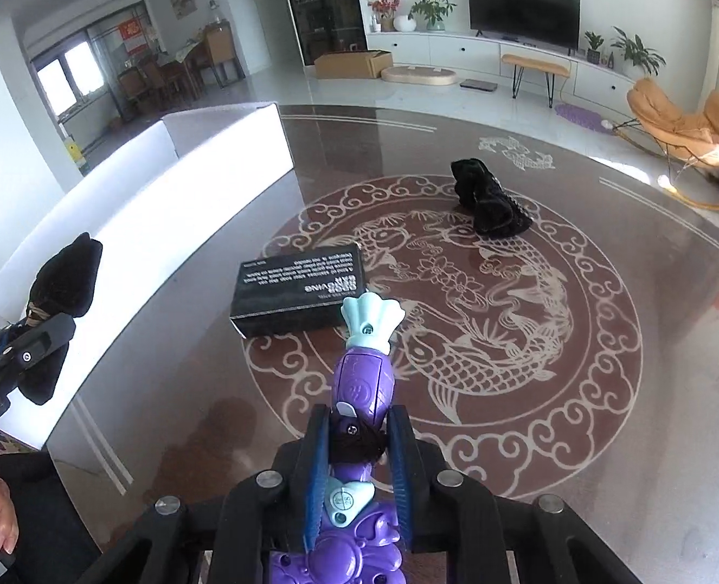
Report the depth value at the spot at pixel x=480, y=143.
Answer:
16.5in
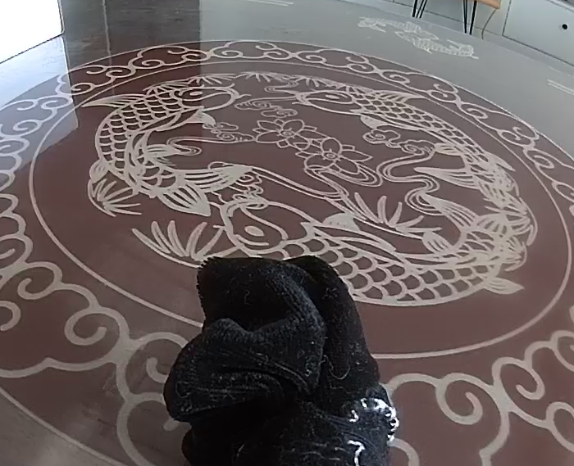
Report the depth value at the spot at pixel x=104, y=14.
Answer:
17.7in
